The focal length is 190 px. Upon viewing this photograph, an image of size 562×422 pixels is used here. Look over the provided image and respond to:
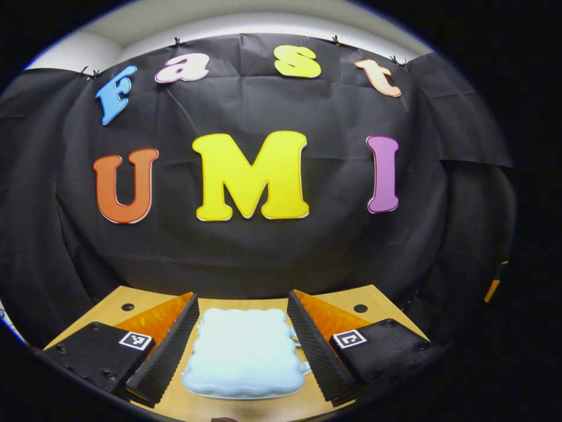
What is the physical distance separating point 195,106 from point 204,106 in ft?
0.107

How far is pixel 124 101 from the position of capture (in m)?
0.406

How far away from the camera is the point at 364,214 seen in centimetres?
57.4

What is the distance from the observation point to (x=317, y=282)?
1.997 feet

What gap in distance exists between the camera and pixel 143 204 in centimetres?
48.0

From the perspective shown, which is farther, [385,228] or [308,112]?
[385,228]

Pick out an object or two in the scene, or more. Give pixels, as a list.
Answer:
- wooden table (248, 410)
- pale blue suitcase (243, 351)

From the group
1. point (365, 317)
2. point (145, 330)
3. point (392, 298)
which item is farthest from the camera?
point (392, 298)

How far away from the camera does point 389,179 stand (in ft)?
1.861

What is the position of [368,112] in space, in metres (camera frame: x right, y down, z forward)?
(0.343, -0.403, 0.540)

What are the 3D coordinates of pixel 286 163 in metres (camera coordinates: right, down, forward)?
(0.019, -0.154, 0.522)

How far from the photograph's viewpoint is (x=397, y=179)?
573 millimetres

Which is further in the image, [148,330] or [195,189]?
[195,189]

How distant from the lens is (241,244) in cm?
53.8

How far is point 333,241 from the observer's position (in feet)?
1.896

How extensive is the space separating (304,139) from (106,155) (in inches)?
28.39

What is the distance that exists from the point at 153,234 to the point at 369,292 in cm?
82.4

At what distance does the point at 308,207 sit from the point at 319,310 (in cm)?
44.7
